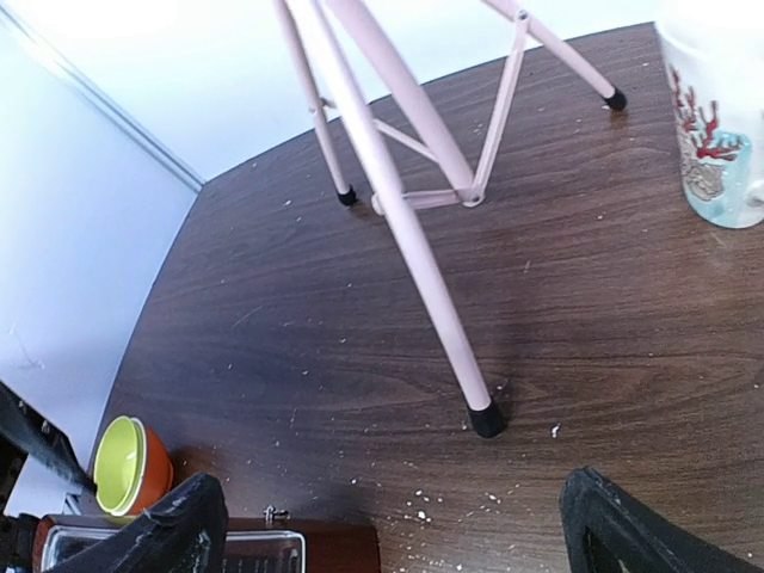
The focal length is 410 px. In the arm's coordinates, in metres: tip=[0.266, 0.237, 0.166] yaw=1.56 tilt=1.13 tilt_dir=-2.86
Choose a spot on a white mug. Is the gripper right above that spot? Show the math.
White mug: at (725, 154)
Spot straight below the gripper: (535, 513)
Offset right in the picture ≈ 0.170 m
Offset up in the picture ≈ 0.143 m
Picture right, in the arm's axes = (cos(yaw), sin(yaw)) = (cos(1.56), sin(1.56)) = (0.011, 1.000)
Picture up, in the arm's axes = (-sin(yaw), cos(yaw)) = (-1.000, 0.011)
Move = offset right × picture right + offset up × picture up = 0.170 × (0.011, 1.000) + 0.143 × (-1.000, 0.011) = (-0.141, 0.172) m
Target = tip + move = (0.266, 0.237) + (-0.141, 0.172) = (0.125, 0.409) m
Distance to move = √((-0.141)² + 0.172²) = 0.222 m
Lined up (within 0.02 m)? 0.222 ≥ 0.02, so no
